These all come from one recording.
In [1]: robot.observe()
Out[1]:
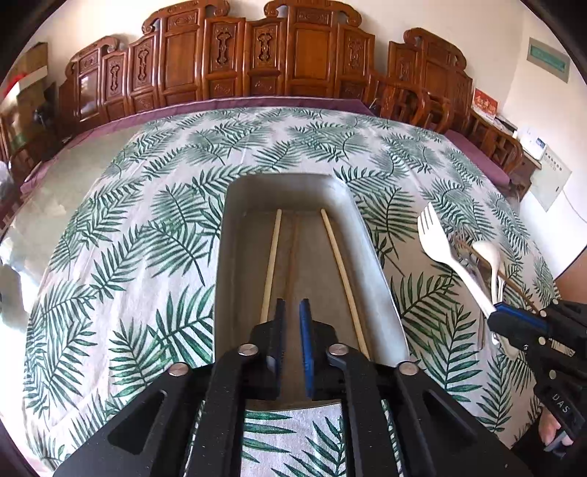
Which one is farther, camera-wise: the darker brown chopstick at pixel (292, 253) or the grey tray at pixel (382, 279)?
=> the darker brown chopstick
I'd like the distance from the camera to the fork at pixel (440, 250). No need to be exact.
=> approx. 14 cm
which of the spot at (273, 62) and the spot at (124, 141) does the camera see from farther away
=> the spot at (273, 62)
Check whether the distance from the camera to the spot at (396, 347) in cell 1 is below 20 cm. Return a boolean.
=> true
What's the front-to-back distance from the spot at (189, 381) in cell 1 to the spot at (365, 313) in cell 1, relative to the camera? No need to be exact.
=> approx. 13 cm
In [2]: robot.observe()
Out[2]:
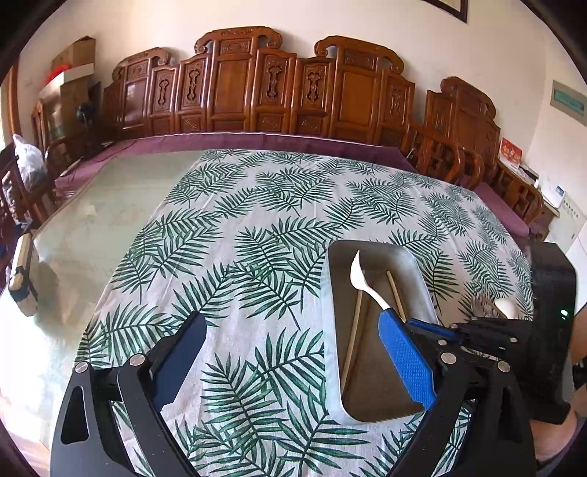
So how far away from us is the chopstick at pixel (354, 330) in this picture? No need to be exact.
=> approx. 24 cm
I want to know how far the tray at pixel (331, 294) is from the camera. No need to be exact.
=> approx. 21 cm
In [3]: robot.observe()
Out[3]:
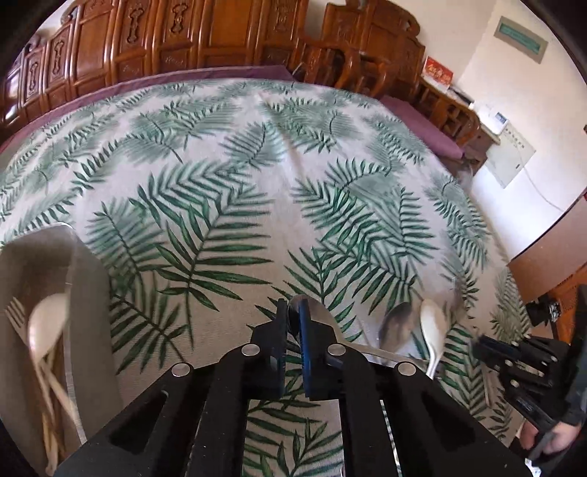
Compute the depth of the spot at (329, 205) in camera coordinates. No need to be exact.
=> approx. 22 cm
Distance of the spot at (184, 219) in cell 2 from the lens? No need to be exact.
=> approx. 36 cm
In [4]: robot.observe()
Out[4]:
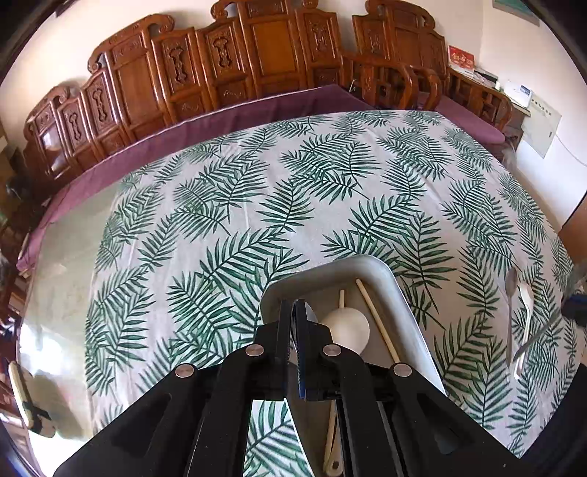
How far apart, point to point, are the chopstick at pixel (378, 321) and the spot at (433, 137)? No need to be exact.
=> approx. 48 cm
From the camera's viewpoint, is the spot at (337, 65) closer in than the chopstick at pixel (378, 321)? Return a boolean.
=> false
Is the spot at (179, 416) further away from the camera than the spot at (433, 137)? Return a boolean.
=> false
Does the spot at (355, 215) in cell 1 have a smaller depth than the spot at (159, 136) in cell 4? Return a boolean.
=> true
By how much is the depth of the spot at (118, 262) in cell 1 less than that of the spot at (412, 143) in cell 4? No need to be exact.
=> 20 cm
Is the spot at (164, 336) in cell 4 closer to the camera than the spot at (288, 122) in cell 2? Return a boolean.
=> true
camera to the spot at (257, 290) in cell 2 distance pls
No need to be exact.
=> approx. 28 cm
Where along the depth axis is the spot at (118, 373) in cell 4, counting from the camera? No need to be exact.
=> approx. 19 cm
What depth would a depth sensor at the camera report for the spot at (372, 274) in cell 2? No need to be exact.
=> approx. 31 cm
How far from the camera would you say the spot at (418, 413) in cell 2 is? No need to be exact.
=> approx. 17 cm
